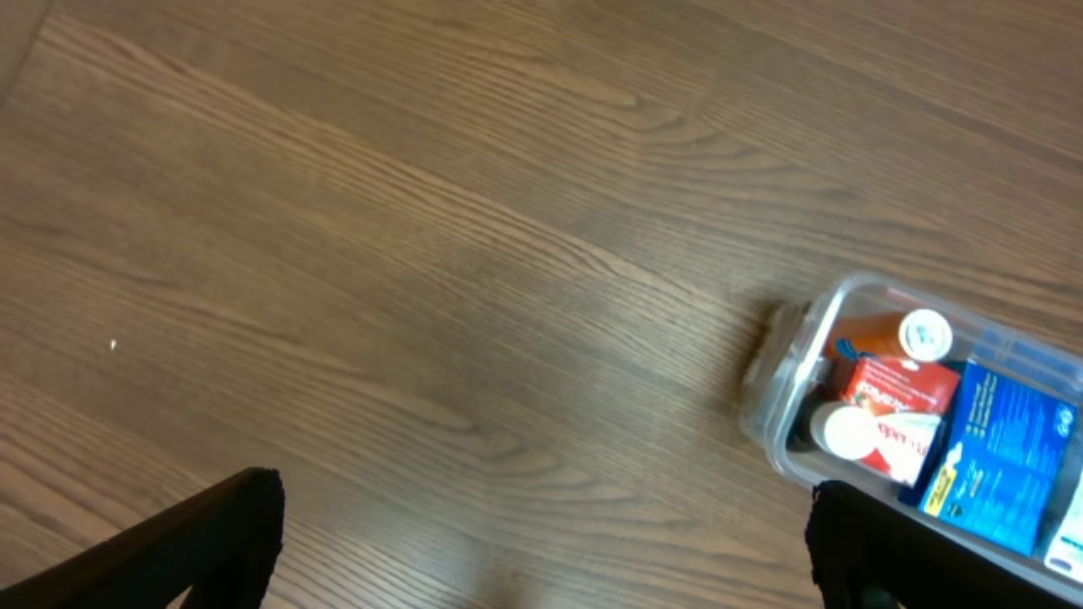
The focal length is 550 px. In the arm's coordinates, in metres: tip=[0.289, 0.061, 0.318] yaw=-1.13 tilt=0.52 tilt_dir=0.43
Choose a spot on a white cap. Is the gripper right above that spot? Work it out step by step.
White cap: at (923, 329)
Spot straight below the gripper: (541, 378)
Gap right in the image: about 0.199 m
Gap up in the image: about 0.035 m
Image right, in the arm's axes = (cos(yaw), sin(yaw)) = (cos(-1.13), sin(-1.13)) = (0.427, -0.904)
Image up, in the arm's axes = (-sin(yaw), cos(yaw)) = (0.904, 0.427)
Move = gap right * image right + gap up * image up = 0.199 * (0.427, -0.904) + 0.035 * (0.904, 0.427) = (0.117, -0.165) m
Target = tip + move = (0.289, 0.061) + (0.117, -0.165) = (0.406, -0.104) m
Length of the move = sqrt(0.117^2 + (-0.165)^2) = 0.202 m
Lined up (within 0.02 m)? 0.202 >= 0.02, so no
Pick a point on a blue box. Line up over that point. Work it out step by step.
Blue box: at (1012, 423)
Spot straight below the gripper: (541, 378)
Gap right in the image: about 0.333 m
Gap up in the image: about -0.029 m
Image right, in the arm's axes = (cos(yaw), sin(yaw)) = (cos(-1.13), sin(-1.13)) = (0.427, -0.904)
Image up, in the arm's axes = (-sin(yaw), cos(yaw)) = (0.904, 0.427)
Move = gap right * image right + gap up * image up = 0.333 * (0.427, -0.904) + (-0.029) * (0.904, 0.427) = (0.116, -0.313) m
Target = tip + move = (0.289, 0.061) + (0.116, -0.313) = (0.405, -0.252) m
Length of the move = sqrt(0.116^2 + (-0.313)^2) = 0.334 m
Lined up before the move (within 0.02 m)? 0.334 >= 0.02, so no
